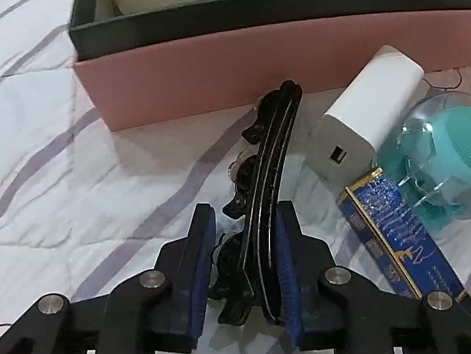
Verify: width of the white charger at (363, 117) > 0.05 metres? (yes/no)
no

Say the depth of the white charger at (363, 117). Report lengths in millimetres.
110 millimetres

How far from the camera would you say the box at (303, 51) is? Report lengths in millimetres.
130 millimetres

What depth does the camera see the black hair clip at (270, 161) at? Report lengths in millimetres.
118 millimetres

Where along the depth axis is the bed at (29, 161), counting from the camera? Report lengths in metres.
0.133 metres

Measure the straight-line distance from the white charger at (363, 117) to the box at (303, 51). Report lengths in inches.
1.5 inches

